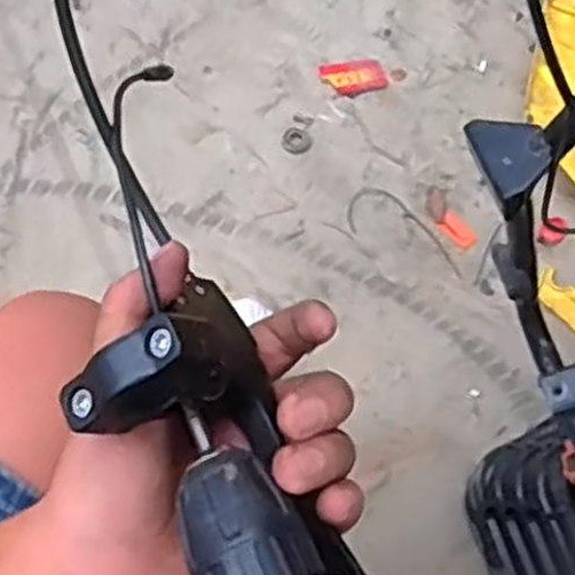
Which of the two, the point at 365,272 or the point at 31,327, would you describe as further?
the point at 365,272

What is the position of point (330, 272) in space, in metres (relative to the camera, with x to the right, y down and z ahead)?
(0.050, -0.018, 1.032)

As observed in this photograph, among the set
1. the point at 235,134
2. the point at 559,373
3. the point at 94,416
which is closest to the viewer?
the point at 94,416

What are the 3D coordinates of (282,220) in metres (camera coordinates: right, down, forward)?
(-0.006, -0.080, 1.067)

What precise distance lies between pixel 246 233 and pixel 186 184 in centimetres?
9.4

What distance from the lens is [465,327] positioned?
1008mm

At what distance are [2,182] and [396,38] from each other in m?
0.542

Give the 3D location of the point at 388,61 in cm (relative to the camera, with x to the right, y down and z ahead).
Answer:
(13.4, -30.0, 117.1)

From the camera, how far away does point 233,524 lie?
28.4 cm

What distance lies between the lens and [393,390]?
0.963 m

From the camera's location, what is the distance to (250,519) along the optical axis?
287mm

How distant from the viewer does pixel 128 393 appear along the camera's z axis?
291 mm

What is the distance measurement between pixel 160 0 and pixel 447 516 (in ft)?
2.518

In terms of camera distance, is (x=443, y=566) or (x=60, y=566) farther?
(x=443, y=566)

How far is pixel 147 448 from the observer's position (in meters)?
0.321

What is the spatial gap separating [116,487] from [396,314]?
71.5cm

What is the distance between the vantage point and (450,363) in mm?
981

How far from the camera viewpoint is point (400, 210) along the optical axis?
1.070 metres

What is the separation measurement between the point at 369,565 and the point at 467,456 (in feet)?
0.483

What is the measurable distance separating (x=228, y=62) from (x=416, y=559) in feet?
2.139

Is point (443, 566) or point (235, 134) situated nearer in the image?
point (443, 566)

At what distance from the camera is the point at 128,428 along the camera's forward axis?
31.2 cm

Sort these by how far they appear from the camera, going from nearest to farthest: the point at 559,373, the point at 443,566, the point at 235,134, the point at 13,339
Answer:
the point at 13,339 < the point at 559,373 < the point at 443,566 < the point at 235,134
